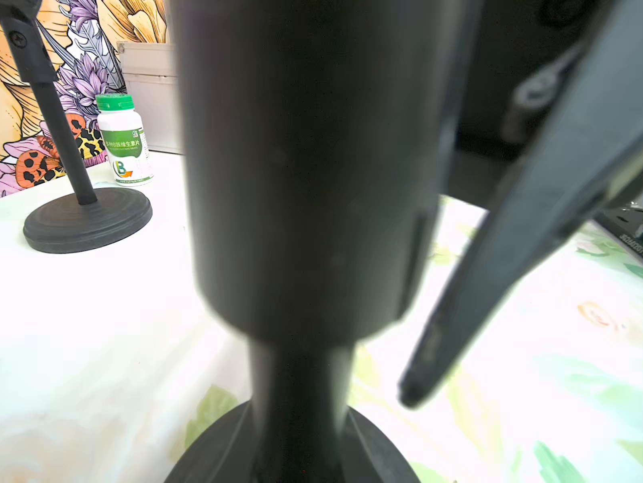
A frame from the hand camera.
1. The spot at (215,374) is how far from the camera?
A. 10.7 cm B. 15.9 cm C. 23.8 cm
B
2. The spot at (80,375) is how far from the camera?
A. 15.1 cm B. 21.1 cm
A
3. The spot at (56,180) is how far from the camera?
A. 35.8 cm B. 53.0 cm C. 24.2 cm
A
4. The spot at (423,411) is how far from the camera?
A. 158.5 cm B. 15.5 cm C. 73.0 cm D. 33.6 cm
B
